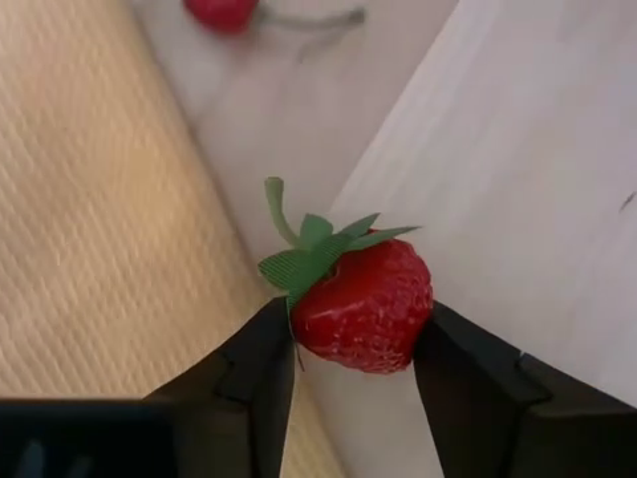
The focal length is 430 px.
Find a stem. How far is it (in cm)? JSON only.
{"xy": [283, 227], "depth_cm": 12.6}
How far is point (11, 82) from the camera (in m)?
0.116
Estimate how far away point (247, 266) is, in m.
0.123
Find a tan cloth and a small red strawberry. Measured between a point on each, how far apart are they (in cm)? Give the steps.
Tan cloth: at (65, 279), depth ≈ 11.5 cm
Small red strawberry: at (351, 272), depth ≈ 9.6 cm
Difference in the image plane ≈ 7.5 cm
Depth difference = 11.5 - 9.6 = 1.9 cm
Distance = √(difference in the image plane² + depth difference²) = √(7.5² + 1.9²) = 7.7 cm
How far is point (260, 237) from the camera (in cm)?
13.0
